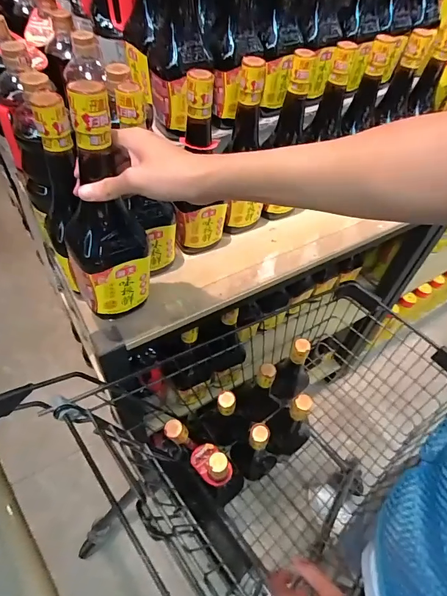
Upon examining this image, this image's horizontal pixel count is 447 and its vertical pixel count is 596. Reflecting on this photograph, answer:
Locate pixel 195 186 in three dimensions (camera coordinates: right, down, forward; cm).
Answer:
(-2.6, -10.4, 35.2)

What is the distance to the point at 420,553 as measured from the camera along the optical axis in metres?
0.355

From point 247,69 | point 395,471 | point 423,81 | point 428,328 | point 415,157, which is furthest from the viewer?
point 428,328

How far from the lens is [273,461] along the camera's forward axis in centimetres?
78.8

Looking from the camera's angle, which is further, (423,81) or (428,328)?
(428,328)

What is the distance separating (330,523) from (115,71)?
0.914m

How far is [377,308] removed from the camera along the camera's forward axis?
0.844 meters

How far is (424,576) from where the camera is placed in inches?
13.24

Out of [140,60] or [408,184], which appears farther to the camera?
[140,60]

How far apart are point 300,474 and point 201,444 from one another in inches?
10.72

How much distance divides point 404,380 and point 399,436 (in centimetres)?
15.3

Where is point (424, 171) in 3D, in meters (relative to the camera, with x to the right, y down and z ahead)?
(0.157, -0.099, 0.297)

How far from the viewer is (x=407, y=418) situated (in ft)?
2.967

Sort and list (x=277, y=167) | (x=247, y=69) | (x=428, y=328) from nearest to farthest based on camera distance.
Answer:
(x=277, y=167)
(x=247, y=69)
(x=428, y=328)

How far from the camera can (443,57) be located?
2.354 feet

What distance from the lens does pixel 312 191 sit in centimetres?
33.8

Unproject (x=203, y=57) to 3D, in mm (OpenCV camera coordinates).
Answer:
(-28, -340, 534)

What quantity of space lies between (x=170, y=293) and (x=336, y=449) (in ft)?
1.940

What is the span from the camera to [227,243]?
67.5cm

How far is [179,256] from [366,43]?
507 millimetres

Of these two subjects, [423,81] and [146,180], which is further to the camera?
[423,81]

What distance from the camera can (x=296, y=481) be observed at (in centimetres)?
85.7

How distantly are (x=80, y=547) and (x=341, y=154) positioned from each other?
1.187 m
